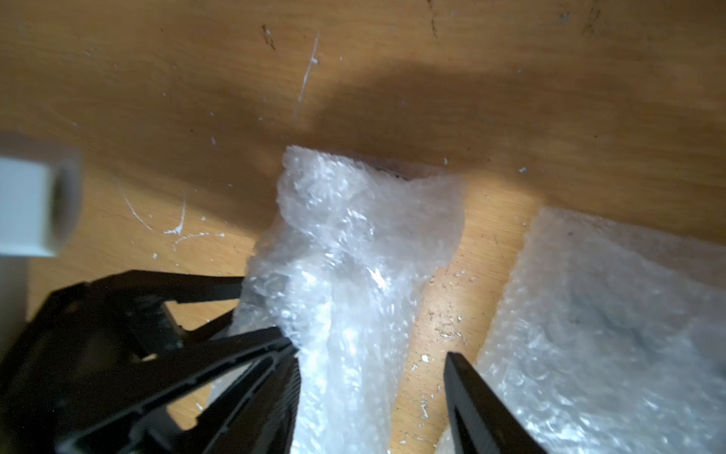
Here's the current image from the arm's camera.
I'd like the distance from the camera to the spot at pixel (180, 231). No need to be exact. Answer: 26cm
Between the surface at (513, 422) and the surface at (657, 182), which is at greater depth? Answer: the surface at (657, 182)
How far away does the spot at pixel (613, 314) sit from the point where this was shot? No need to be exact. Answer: 9cm
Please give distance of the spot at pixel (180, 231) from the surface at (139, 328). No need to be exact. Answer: 15cm
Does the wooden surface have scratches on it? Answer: Yes, several pale ones.
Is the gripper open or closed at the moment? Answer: The gripper is open, with a gap between its black fingers.
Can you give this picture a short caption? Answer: Robot gripper reaching for bubble wrap
